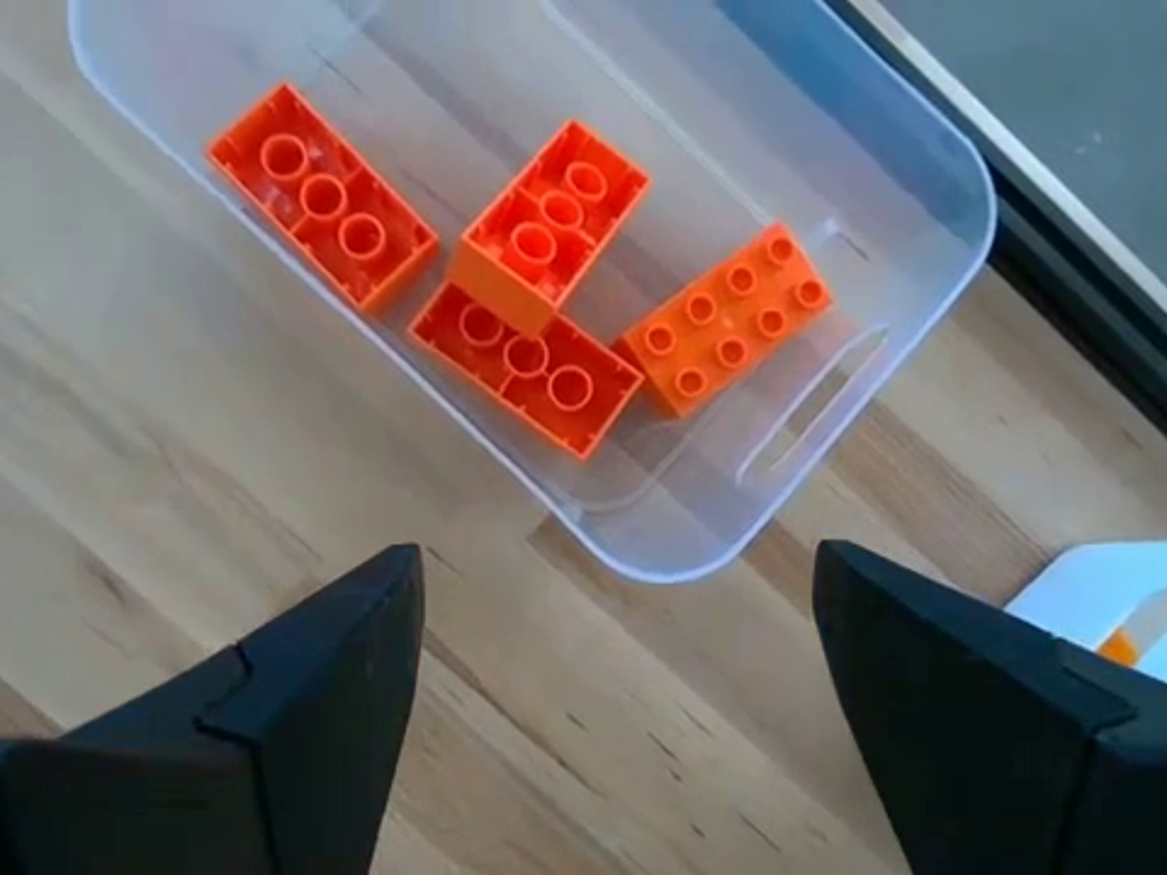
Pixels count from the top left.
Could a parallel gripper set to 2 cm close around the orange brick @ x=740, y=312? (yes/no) No
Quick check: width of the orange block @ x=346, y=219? 3.2 cm
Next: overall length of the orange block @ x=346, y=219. 6.9 cm
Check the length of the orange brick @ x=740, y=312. 6.6 cm
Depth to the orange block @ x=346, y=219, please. 23.2 cm
